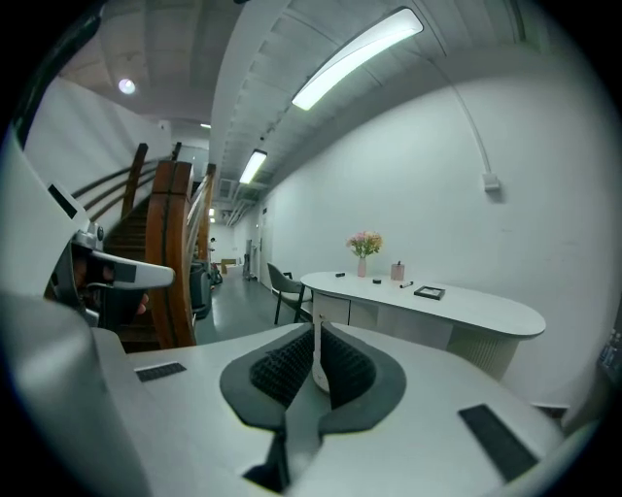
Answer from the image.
At what distance from the camera does pixel column 351, row 274 appear?
A. 23 in B. 82 in C. 156 in D. 43 in
Answer: D
In this picture, how far from the camera is pixel column 358, row 274?
A. 19 in B. 9 in C. 40 in
Answer: C
Please compare pixel column 311, row 359 and pixel column 247, row 187 and say which is nearer to the camera.
A. pixel column 311, row 359 B. pixel column 247, row 187
Answer: A
How far are pixel column 286, row 143 and pixel column 311, row 359 from each other?
A. 179 in B. 269 in C. 118 in
Answer: C
Need to know the nearer one: pixel column 440, row 316 or pixel column 333, row 252.
A. pixel column 333, row 252 B. pixel column 440, row 316
Answer: B
